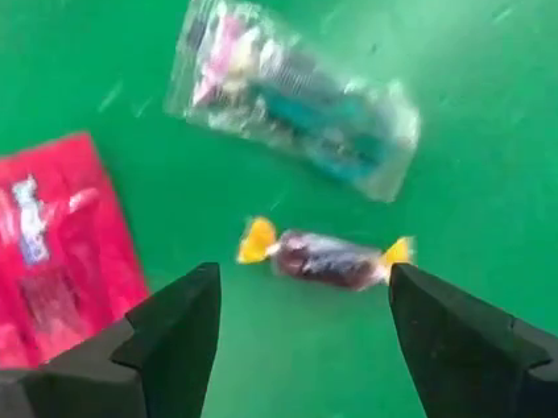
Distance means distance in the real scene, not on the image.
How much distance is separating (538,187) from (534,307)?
4.3cm

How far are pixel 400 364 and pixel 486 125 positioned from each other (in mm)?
88

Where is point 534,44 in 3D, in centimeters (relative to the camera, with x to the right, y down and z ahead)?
(8.3, -5.4, 13.9)

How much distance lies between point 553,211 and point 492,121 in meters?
0.039

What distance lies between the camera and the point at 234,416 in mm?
153

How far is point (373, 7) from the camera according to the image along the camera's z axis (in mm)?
134

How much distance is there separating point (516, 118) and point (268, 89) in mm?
83

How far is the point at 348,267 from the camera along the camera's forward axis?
145 millimetres

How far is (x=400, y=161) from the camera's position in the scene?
142 mm

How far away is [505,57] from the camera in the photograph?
0.139 metres

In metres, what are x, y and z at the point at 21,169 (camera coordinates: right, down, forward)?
(-0.081, -0.012, 0.132)

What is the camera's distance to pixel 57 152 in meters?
0.133

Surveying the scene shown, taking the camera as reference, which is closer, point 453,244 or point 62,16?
point 62,16

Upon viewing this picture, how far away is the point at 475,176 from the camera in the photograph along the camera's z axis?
0.145 meters

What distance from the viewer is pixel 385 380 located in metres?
0.155
